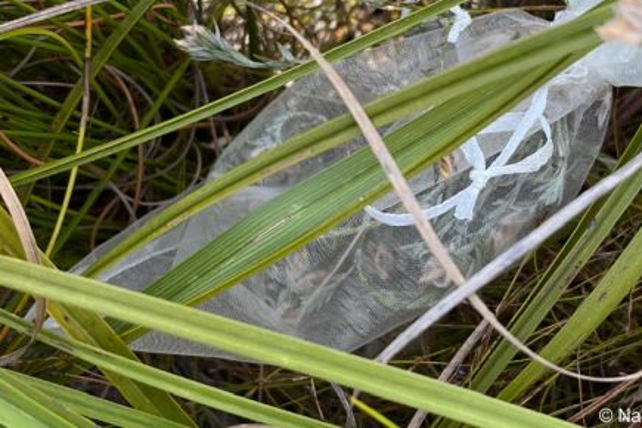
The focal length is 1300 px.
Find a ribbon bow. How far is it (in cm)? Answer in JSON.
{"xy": [486, 171], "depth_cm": 36.9}
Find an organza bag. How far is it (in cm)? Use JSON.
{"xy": [453, 188], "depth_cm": 39.9}
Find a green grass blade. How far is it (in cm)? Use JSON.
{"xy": [340, 49], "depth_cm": 33.5}
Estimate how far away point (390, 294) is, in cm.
41.4
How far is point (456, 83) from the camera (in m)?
0.276
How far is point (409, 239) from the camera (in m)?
0.406
